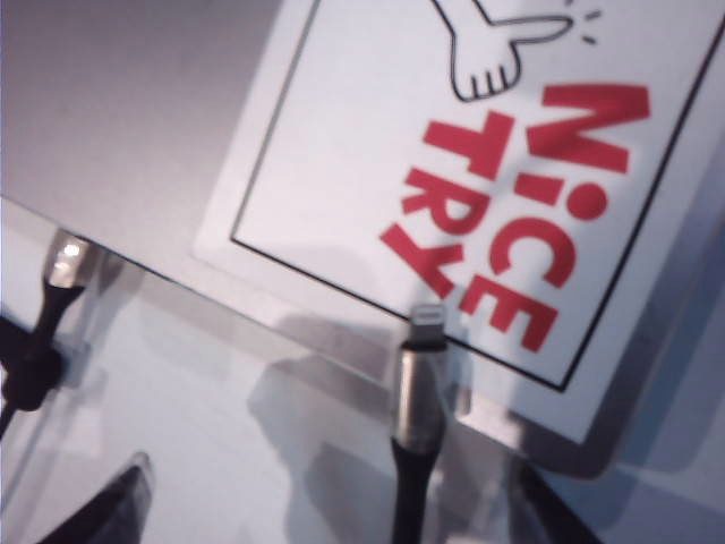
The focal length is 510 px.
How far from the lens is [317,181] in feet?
0.358

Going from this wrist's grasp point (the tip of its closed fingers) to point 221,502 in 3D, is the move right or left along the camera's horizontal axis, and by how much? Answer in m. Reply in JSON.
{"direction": "left", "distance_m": 0.030}

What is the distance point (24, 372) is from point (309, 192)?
10.2 cm

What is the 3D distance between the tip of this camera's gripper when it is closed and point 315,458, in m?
0.033

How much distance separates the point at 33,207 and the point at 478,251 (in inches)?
4.69

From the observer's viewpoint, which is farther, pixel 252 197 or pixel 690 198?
pixel 252 197

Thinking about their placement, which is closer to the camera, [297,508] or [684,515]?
[684,515]

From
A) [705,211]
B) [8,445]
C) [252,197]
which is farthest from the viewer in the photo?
[8,445]

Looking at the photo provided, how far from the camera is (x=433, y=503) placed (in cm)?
11.6

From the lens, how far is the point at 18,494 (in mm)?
161

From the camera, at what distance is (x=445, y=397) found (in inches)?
3.56

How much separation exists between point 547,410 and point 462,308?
0.076 ft

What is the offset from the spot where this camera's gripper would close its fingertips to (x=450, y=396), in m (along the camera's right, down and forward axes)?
(0.024, -0.015, 0.002)

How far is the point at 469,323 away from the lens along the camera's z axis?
9.7 cm

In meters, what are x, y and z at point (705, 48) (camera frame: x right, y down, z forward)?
(0.056, -0.038, 0.086)

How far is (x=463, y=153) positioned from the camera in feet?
0.324

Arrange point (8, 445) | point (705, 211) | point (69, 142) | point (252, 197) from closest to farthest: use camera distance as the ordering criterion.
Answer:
point (705, 211) → point (252, 197) → point (69, 142) → point (8, 445)

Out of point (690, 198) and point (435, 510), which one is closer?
point (690, 198)

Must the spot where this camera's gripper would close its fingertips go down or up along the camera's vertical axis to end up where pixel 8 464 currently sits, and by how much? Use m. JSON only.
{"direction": "down", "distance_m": 0.023}

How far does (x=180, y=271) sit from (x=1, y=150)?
72 millimetres

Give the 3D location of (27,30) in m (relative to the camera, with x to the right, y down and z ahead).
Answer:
(-0.096, -0.068, 0.143)

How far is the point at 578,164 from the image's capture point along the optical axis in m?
0.092

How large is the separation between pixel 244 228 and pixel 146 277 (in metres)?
0.052

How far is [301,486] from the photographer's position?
127 mm

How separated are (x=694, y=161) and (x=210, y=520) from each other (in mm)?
137

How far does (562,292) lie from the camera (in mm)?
91

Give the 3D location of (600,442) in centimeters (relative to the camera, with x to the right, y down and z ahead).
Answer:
(3.9, 2.9, 8.8)
